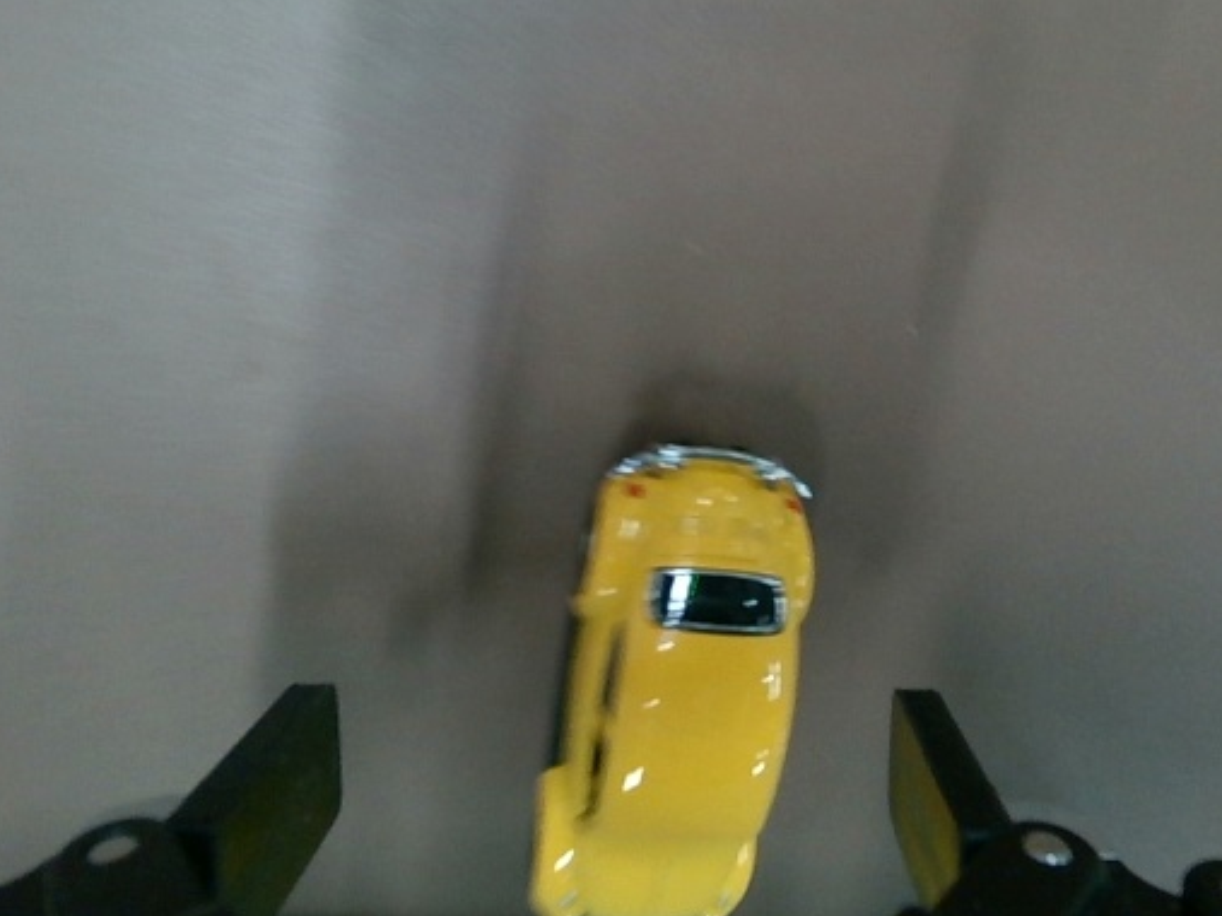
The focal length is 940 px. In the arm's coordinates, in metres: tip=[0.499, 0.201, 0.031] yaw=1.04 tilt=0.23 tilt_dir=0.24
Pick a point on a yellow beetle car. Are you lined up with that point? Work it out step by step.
Yellow beetle car: pixel (656, 789)
Spot straight below the gripper: (614, 678)
Offset right in the image: about 0.006 m
Offset up in the image: about -0.023 m
Image right, in the arm's axes = (cos(yaw), sin(yaw)) = (cos(1.04), sin(1.04)) = (0.506, 0.862)
Image up, in the arm's axes = (-sin(yaw), cos(yaw)) = (-0.862, 0.506)
Move = offset right * image right + offset up * image up = 0.006 * (0.506, 0.862) + (-0.023) * (-0.862, 0.506) = (0.023, -0.006) m
New position = tip + move = (0.499, 0.201) + (0.023, -0.006) = (0.522, 0.195) m
Distance to move = sqrt(0.023^2 + (-0.006)^2) = 0.024 m
Lined up (within 0.02 m)? 0.024 >= 0.02, so no
